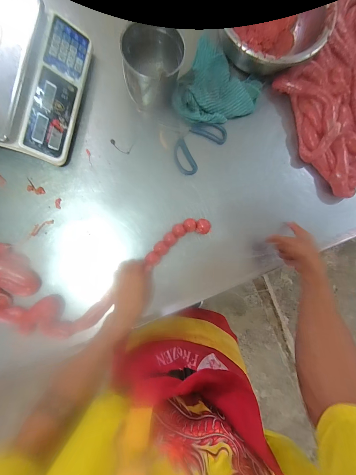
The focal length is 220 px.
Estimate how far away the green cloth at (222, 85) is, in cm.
57.2
